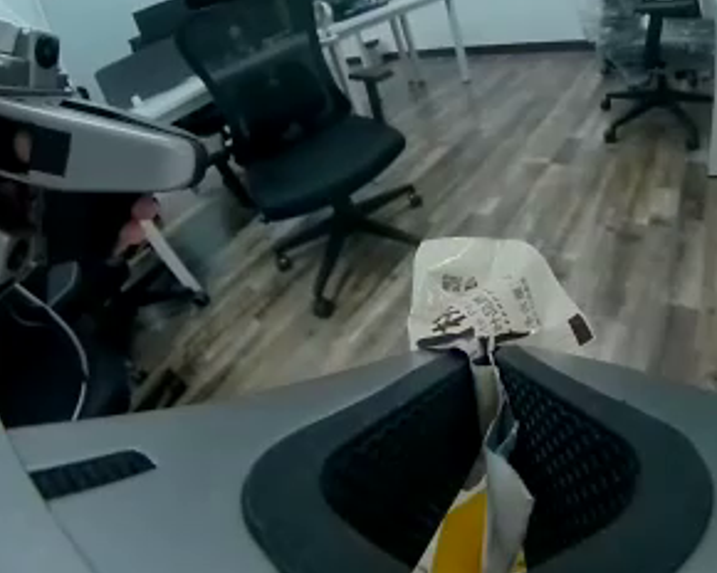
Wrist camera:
So how far away from us is the spot at x=653, y=255 in this picture?
(a) 0.25 m (b) 0.59 m (c) 0.39 m (d) 0.91 m
Answer: d
So how far away from us is the spot at x=579, y=184 in this picture?
(a) 1.26 m (b) 0.69 m
Answer: a
The spot at x=258, y=161 and the spot at x=540, y=48: which is further from the camera?
(a) the spot at x=258, y=161 (b) the spot at x=540, y=48
Answer: b
